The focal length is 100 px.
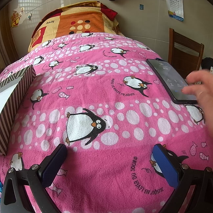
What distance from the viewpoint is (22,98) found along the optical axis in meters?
0.168

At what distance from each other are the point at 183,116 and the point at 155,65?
0.154 meters

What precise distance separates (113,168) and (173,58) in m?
0.837

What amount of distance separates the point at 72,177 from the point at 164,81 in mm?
219

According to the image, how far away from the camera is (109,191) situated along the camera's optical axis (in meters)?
0.071

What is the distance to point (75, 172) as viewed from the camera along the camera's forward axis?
0.084 m

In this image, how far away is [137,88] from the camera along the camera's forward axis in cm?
16.9

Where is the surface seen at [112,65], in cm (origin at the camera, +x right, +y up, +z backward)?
(1.3, 9.6, -21.9)

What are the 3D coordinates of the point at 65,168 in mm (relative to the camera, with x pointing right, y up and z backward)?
(-44, -65, -87)

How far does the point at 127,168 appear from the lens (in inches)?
3.42

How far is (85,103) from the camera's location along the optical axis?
0.148 m

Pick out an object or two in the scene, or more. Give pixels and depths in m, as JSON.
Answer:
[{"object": "black phone", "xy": [171, 80], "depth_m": 0.179}, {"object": "wooden chair", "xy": [182, 60], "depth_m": 0.591}]

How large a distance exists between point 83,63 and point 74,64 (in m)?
0.026

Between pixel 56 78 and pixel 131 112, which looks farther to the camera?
pixel 56 78

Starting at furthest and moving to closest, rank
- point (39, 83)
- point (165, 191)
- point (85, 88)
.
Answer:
point (39, 83) → point (85, 88) → point (165, 191)

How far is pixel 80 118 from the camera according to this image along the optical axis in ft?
0.428

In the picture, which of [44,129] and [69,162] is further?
[44,129]

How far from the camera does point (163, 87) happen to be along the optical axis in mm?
172
